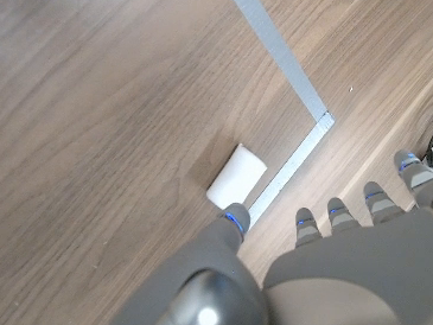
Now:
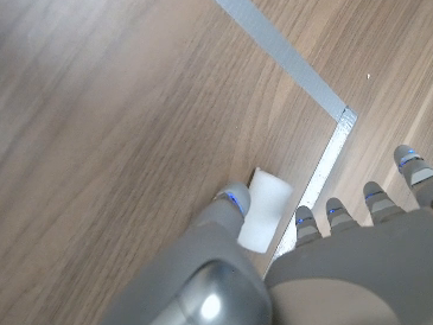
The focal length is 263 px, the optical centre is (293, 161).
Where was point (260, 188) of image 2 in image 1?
[239, 160]
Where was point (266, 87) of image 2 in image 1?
[261, 78]
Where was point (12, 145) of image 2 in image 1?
[46, 77]
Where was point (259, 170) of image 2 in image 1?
[241, 146]
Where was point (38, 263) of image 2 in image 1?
[47, 176]
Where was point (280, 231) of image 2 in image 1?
[250, 202]
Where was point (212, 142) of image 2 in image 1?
[207, 113]
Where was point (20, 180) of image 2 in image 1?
[47, 106]
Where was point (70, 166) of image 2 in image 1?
[88, 105]
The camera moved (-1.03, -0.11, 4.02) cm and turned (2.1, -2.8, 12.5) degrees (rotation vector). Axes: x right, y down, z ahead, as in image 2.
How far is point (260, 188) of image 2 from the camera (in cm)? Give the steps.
Match in image 1: (239, 160)
Lens distortion: small
With the camera's turn undone = (239, 160) rotated by (-2.1, 2.8, -12.5) degrees = (254, 180)
Parallax in y = 180 - 188 = -8 px, too small to triangulate
Depth by eye ≈ 20.1 cm
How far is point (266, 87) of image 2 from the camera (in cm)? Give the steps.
Match in image 1: (261, 78)
Lens distortion: small, but non-square pixels can throw off triangulation
Depth by eye ≈ 20.6 cm
